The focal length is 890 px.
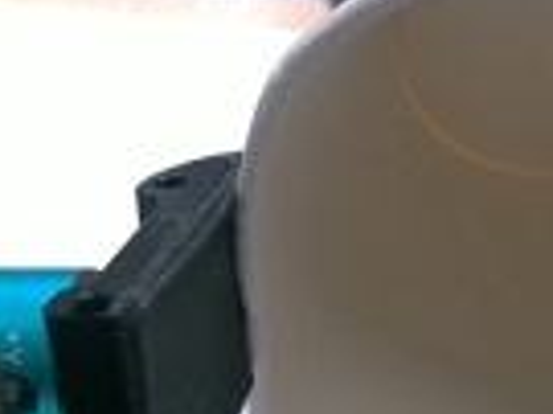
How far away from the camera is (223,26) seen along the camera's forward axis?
547mm

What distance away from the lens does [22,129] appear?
17.16 inches

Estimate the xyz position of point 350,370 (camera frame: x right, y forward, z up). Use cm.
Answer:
(1.0, 11.4, -2.1)

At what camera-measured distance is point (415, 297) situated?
0.13m

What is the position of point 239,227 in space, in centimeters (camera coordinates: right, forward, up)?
(-0.3, 9.4, -0.2)

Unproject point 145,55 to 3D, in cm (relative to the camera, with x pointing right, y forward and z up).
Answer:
(-6.9, 51.0, 8.3)

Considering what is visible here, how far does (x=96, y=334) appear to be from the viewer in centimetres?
7.4

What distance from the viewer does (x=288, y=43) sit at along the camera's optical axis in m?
0.53

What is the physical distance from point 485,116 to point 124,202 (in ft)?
0.79

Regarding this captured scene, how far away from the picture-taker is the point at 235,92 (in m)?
0.47

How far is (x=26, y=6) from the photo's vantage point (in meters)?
0.58

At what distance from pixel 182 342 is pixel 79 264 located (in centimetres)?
26.8

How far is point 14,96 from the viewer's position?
468 millimetres

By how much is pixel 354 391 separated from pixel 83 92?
14.98 inches

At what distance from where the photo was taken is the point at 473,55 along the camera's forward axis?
0.15 metres

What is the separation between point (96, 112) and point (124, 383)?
1.265ft
